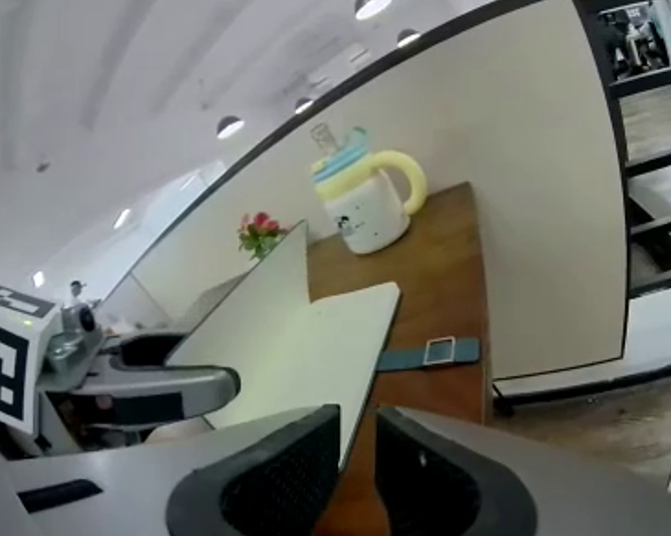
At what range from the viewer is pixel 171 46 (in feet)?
9.510

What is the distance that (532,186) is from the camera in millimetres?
435

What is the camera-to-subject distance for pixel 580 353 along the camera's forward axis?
1.896ft

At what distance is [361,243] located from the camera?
0.447 meters

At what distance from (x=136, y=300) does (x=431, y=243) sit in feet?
5.563

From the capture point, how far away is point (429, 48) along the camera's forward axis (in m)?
0.379

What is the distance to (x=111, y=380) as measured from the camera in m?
0.136

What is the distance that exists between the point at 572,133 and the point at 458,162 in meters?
0.214

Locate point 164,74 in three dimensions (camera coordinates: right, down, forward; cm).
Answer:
(-256.2, -284.8, 330.7)

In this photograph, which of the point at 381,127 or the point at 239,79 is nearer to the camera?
the point at 381,127

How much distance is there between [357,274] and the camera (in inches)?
16.66

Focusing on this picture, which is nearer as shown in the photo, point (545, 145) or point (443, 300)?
point (443, 300)

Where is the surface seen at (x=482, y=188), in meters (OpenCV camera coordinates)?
(0.279, -0.155, 0.477)

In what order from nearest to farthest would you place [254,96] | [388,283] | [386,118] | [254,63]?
[388,283], [386,118], [254,63], [254,96]

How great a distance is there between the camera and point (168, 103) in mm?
4015

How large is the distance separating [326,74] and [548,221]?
5.811 metres

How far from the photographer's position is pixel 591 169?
0.368m

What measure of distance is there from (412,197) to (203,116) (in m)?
5.739

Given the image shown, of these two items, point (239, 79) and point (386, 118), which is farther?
point (239, 79)

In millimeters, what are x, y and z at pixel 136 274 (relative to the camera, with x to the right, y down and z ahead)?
(-1004, 29, 1255)

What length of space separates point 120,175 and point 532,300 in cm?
535.5

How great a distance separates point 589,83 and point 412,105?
1.022ft

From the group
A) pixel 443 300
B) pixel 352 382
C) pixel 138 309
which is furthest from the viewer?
pixel 138 309
